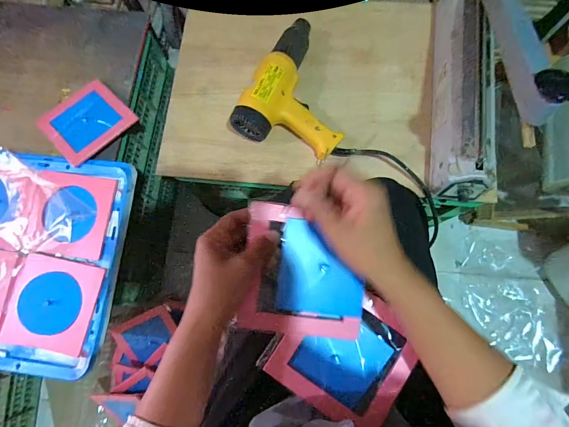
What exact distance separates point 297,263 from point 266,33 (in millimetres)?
521

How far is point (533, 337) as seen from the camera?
0.74 m

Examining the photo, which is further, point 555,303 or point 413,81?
point 555,303

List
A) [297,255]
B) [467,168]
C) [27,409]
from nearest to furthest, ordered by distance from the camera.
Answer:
1. [297,255]
2. [467,168]
3. [27,409]

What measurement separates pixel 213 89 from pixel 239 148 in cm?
13.1

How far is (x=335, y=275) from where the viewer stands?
1.141ft

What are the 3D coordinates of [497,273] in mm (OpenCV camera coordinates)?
(549, 154, 794)

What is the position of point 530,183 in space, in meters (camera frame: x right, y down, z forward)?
(0.625, -0.076, 0.782)

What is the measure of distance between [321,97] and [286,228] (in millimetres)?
347

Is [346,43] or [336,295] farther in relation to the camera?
[346,43]

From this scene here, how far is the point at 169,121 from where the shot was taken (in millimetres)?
582

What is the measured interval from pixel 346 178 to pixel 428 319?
147 mm

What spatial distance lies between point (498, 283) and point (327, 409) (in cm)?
67.0

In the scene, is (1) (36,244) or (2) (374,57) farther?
(2) (374,57)

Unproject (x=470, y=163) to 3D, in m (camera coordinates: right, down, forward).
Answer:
(0.276, -0.074, 0.458)

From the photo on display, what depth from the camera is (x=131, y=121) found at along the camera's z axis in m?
0.58

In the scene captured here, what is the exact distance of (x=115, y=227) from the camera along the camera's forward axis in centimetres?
53.0

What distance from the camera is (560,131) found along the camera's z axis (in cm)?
65.8

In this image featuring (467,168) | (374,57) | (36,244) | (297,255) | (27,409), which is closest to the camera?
(297,255)

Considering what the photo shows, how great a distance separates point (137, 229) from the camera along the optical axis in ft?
2.42

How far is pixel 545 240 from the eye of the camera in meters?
0.82

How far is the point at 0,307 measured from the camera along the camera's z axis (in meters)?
0.52

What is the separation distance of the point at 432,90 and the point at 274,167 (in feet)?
1.07
